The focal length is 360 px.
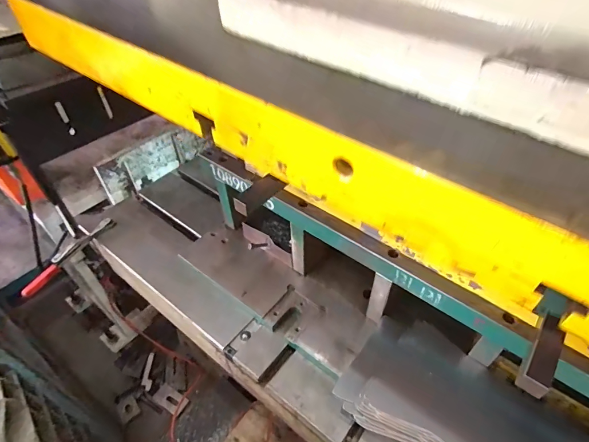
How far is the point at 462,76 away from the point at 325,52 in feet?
0.52

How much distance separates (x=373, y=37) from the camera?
1.229 ft

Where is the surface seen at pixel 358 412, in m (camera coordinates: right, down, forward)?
(0.110, 0.326, 0.605)

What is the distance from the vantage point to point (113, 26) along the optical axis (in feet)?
6.94

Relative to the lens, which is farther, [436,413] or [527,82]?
[436,413]

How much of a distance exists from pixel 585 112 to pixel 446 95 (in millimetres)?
119

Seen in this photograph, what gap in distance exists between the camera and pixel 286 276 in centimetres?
86.4

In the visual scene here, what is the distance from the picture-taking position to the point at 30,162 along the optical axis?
111.3 centimetres

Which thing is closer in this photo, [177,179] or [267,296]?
[267,296]

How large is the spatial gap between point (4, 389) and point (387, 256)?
55.5 centimetres

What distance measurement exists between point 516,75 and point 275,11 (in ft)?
0.93

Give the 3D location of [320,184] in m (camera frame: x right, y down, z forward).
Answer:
(0.029, -0.039, 0.385)

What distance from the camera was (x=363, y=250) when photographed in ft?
2.26

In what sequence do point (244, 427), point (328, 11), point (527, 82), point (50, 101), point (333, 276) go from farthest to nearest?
point (244, 427) → point (50, 101) → point (333, 276) → point (328, 11) → point (527, 82)

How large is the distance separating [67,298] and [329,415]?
5.373ft

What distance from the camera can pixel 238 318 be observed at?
2.712ft

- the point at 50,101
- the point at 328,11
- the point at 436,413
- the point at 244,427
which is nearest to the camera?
the point at 328,11

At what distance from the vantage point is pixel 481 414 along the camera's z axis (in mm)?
690

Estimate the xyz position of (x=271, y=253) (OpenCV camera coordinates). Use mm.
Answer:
(-56, 81, 899)

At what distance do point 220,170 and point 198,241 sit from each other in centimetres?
22.9

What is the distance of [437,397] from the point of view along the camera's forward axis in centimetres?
72.1

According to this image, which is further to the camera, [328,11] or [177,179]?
[177,179]

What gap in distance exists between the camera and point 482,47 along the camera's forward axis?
31.3 centimetres
